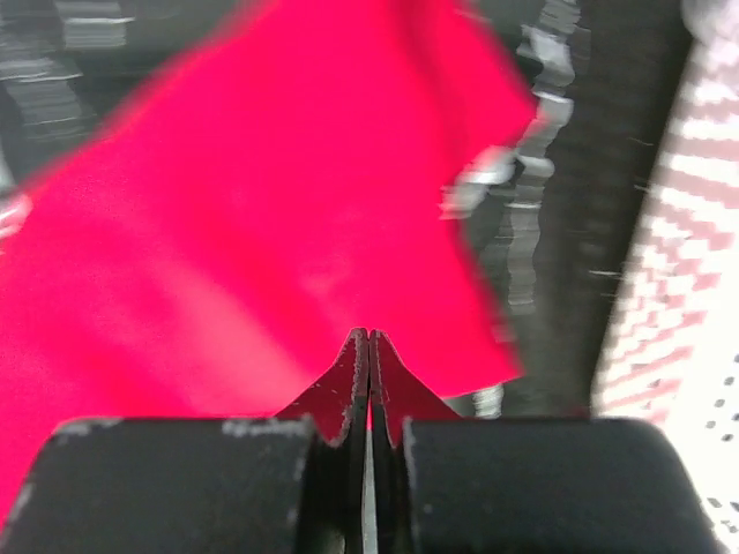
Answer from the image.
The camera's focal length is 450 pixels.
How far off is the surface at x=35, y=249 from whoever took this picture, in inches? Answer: 7.7in
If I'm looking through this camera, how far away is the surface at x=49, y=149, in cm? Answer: 18.2cm
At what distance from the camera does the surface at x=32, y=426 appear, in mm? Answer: 223mm
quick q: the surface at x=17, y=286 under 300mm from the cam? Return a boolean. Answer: true
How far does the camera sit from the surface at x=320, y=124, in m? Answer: 0.173m
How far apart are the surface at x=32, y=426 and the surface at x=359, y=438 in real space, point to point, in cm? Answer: 23.2cm
